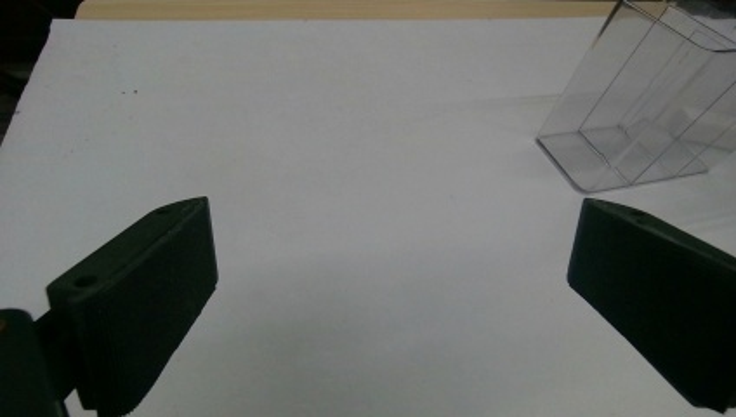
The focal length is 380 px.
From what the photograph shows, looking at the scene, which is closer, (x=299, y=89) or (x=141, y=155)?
(x=141, y=155)

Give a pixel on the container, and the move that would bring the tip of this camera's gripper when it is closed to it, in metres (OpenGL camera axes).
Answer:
(643,105), offset (0.139, 0.058, -0.091)

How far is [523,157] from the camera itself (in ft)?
0.880

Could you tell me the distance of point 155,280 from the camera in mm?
68

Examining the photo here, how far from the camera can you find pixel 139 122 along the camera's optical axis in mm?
239

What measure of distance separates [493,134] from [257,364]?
0.221m

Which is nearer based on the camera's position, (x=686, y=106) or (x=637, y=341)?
(x=637, y=341)

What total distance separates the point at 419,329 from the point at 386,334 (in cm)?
1.6

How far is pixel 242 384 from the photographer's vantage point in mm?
154

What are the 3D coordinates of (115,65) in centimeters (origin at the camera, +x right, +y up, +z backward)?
(-18.4, 10.5, -27.2)

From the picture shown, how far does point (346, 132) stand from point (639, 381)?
21.3 cm

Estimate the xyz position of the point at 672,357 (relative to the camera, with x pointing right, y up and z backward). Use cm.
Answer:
(5.9, -2.9, -7.2)

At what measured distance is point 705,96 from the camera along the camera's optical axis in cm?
19.7

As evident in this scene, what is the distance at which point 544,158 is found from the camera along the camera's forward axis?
10.61 inches

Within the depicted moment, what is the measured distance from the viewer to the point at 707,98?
199 mm

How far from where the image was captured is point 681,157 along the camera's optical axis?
0.810 feet

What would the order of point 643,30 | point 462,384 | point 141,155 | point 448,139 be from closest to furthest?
1. point 462,384
2. point 643,30
3. point 141,155
4. point 448,139

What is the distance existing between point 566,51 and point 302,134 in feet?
0.984
